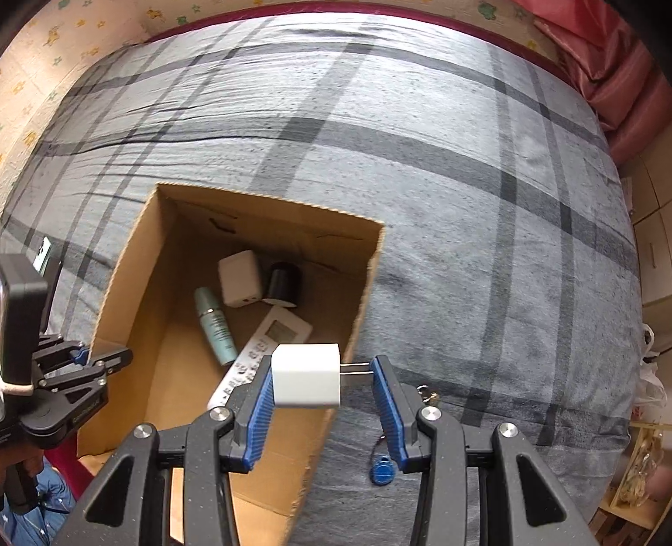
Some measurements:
Prompt: Does the camera see point (x=524, y=412) from a shorter distance than the white plug adapter near (x=306, y=376)?
Response: no

Prompt: Would you say the cardboard box near (x=371, y=270) is behind point (x=189, y=146), depth-wise, from the camera's view?
Response: no

Prompt: Work out how far point (x=253, y=83) is from the camera's viewpoint.
Response: approx. 0.415m

